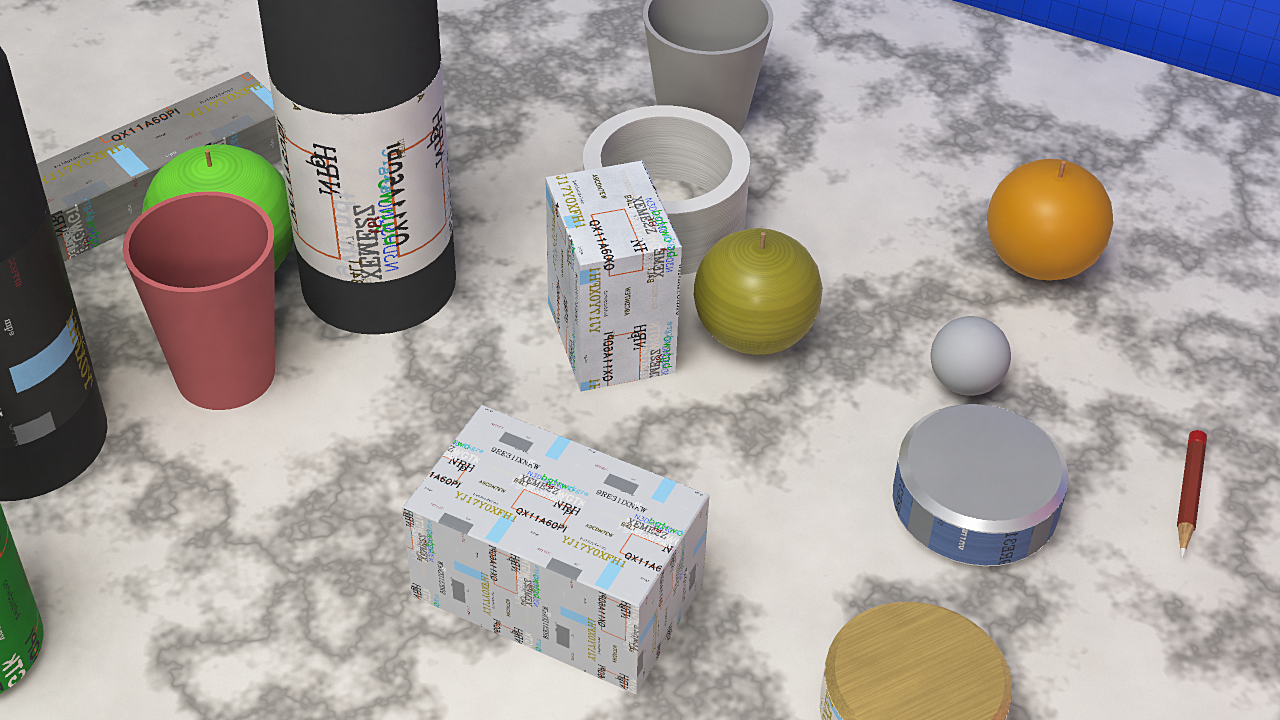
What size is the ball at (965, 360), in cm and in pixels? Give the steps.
Real size: about 4.2 cm
Endpoints: (943, 383), (998, 328)
Apparent size = sqrt((998 - 943)^2 + (383 - 328)^2) = 78 px
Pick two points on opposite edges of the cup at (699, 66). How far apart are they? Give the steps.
Real size: about 6.5 cm
Endpoints: (651, 66), (760, 66)
Apparent size = 760 - 651 = 109 px
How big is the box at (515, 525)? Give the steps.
Real size: about 14.2 cm
Endpoints: (420, 484), (690, 602)
Apparent size = sqrt((690 - 420)^2 + (602 - 484)^2) = 295 px
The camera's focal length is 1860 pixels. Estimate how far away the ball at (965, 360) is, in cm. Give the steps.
Depth = focal length * real size / apparent size = 1860 * 4.2 / 78 = 100.2 cm
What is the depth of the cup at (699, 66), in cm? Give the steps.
Depth = focal length * real size / apparent size = 1860 * 6.5 / 109 = 110.9 cm
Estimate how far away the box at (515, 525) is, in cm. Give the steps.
Depth = focal length * real size / apparent size = 1860 * 14.2 / 295 = 89.5 cm
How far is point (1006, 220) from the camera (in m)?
1.044
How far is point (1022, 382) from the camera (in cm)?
101.9
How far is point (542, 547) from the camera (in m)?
0.845
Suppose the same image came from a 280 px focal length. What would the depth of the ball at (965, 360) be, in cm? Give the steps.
Depth = focal length * real size / apparent size = 280 * 4.2 / 78 = 15.1 cm
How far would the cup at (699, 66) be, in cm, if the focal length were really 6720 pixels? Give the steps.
Depth = focal length * real size / apparent size = 6720 * 6.5 / 109 = 400.7 cm
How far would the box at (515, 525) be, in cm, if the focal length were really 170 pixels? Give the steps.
Depth = focal length * real size / apparent size = 170 * 14.2 / 295 = 8.2 cm
